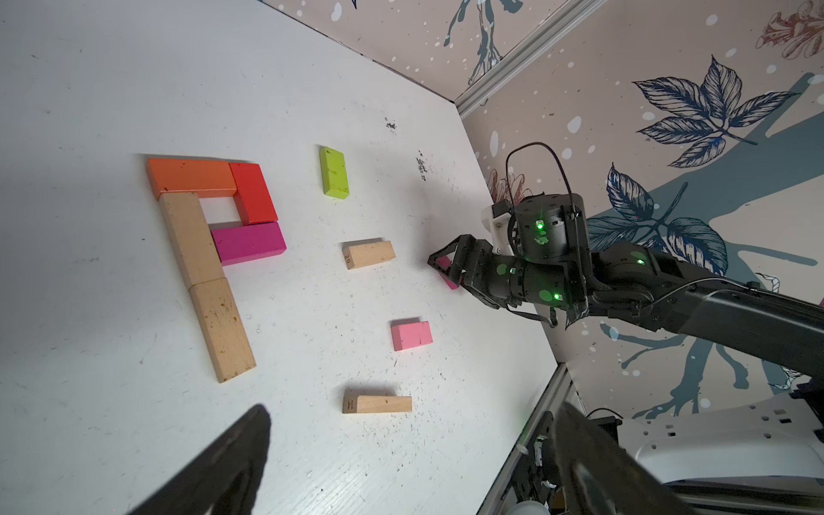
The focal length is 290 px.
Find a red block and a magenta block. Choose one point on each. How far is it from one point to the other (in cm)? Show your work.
Red block: pixel (253, 201), depth ≈ 28.4 cm
Magenta block: pixel (250, 242), depth ≈ 26.9 cm
Difference in the image plane ≈ 3.9 cm
Depth difference = 28.4 - 26.9 = 1.5 cm
Distance = √(difference in the image plane² + depth difference²) = √(3.9² + 1.5²) = 4.2 cm
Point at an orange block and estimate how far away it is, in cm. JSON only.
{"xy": [204, 177], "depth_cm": 25.9}
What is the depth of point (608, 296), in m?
0.31
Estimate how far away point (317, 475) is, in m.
0.26
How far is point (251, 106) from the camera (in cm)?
33.8
